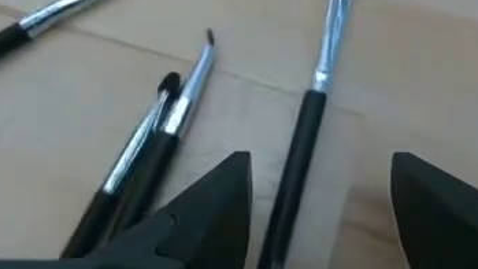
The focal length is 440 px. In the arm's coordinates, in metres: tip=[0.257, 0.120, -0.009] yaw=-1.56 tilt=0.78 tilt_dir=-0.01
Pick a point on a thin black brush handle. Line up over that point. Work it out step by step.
Thin black brush handle: at (280, 232)
Where the gripper would land: (317, 175)
Error right in the image ≈ -0.010 m
Error up in the image ≈ -0.015 m
Image right, in the arm's axes = (cos(yaw), sin(yaw)) = (cos(-1.56), sin(-1.56)) = (0.011, -1.000)
Image up, in the arm's axes = (-sin(yaw), cos(yaw)) = (1.000, 0.011)
Move = error right * image right + error up * image up = -0.010 * (0.011, -1.000) + (-0.015) * (1.000, 0.011) = (-0.015, 0.010) m
Target = tip + move = (0.257, 0.120) + (-0.015, 0.010) = (0.242, 0.130) m
Length of the move = sqrt((-0.015)^2 + 0.010^2) = 0.018 m
Lined up already (within 0.02 m)? 0.018 < 0.02, so yes
